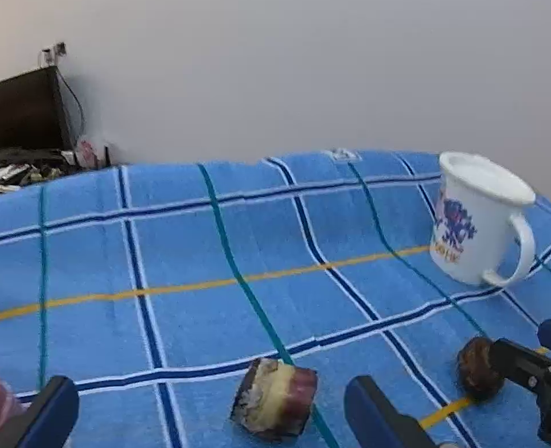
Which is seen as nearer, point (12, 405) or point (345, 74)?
point (12, 405)

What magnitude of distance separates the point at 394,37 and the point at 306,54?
31.1cm

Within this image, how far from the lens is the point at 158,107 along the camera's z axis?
1359 millimetres

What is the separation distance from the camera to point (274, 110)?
1.243m

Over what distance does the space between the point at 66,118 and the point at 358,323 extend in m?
1.764

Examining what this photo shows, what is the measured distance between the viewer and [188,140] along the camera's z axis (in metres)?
1.394

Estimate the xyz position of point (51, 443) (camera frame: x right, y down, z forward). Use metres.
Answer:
(-0.062, 0.062, 0.070)

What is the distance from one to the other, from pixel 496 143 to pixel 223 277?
116.5 cm

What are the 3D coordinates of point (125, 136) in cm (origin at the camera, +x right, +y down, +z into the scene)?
(-66.1, -42.1, 146.2)

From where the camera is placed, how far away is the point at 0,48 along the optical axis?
1.395m

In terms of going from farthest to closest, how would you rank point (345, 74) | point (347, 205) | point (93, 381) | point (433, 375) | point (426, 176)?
1. point (345, 74)
2. point (426, 176)
3. point (347, 205)
4. point (433, 375)
5. point (93, 381)

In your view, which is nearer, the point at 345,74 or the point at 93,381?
the point at 93,381

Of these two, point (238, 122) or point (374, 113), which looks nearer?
point (374, 113)

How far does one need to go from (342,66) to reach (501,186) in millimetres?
974

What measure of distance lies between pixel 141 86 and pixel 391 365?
1.457 metres

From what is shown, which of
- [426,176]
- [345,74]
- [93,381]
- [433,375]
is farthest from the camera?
[345,74]

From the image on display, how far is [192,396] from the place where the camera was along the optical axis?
17.2 centimetres

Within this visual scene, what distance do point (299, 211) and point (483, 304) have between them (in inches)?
7.37

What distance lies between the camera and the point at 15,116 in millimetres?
1421

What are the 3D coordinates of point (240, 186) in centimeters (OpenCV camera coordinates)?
(-3.1, -3.4, 31.7)

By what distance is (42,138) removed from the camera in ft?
4.744

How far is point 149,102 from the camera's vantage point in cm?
136.1

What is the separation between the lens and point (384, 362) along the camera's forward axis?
0.670 feet
